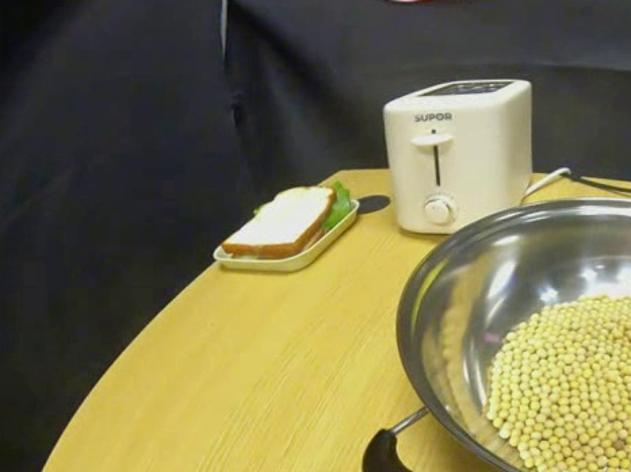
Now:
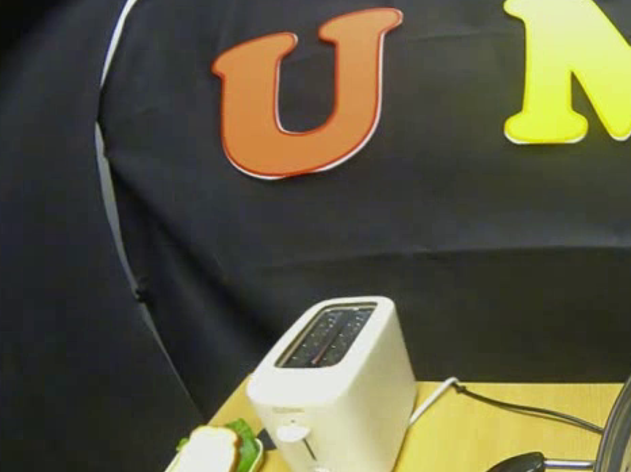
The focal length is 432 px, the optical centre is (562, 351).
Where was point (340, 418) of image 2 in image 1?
[490, 129]
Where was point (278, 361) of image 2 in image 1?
[416, 96]
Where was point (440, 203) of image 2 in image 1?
[572, 30]
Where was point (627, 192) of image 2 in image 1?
out of view
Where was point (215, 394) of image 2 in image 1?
hidden
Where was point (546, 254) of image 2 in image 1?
out of view
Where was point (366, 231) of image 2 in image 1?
[494, 46]
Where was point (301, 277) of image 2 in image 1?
[416, 85]
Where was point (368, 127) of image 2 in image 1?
out of view
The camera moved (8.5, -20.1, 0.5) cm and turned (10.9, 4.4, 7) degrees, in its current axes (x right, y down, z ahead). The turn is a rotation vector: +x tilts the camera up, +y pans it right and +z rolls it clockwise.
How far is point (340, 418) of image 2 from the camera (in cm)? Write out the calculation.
Match in image 1: (490, 129)
Lens distortion: too large to triangulate
Estimated depth ≈ 34.9 cm
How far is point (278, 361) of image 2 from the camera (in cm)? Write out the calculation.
Match in image 1: (416, 96)
Lens distortion: too large to triangulate
Estimated depth ≈ 36.2 cm
